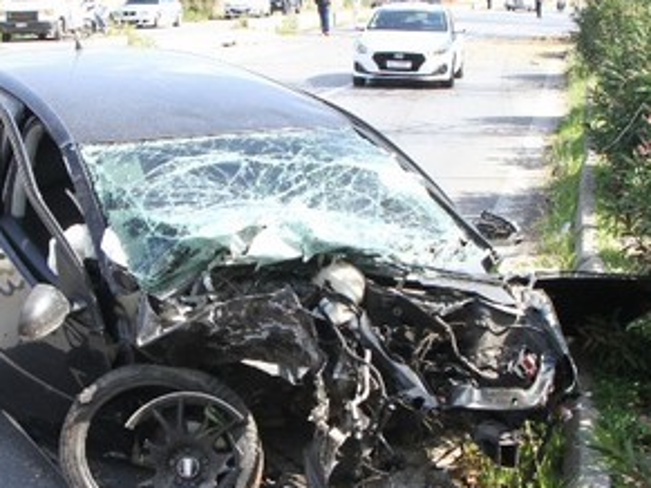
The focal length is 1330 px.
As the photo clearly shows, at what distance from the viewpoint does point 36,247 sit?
567 centimetres

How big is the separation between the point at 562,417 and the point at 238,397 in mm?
1425

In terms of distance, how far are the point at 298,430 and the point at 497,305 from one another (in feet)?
3.17

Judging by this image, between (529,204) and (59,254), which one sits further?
(529,204)

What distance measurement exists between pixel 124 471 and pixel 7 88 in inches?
82.4

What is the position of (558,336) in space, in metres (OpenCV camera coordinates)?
(0.96, 0.39, 5.51)

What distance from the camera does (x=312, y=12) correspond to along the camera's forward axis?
61.4 meters

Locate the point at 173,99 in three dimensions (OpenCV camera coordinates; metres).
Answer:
(-0.74, -0.70, 6.50)

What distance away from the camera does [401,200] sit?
20.2 feet

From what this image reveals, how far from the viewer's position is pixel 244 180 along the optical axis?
232 inches

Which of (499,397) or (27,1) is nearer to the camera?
(499,397)

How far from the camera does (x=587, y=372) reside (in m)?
6.34

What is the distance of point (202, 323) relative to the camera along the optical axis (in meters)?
4.91

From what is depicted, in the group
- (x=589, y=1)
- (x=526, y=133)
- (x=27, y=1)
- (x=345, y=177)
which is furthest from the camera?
(x=27, y=1)

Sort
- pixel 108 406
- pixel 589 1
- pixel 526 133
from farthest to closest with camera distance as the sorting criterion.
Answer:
pixel 589 1 → pixel 526 133 → pixel 108 406

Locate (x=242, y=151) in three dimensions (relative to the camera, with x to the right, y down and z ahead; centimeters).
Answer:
(-38, -43, 612)

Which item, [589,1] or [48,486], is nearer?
[48,486]

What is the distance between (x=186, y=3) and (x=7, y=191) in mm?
51860

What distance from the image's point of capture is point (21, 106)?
6317 mm

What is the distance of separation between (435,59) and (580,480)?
65.1 feet

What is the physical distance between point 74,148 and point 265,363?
4.79 ft

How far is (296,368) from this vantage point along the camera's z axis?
16.2 ft

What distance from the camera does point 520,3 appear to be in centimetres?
7685
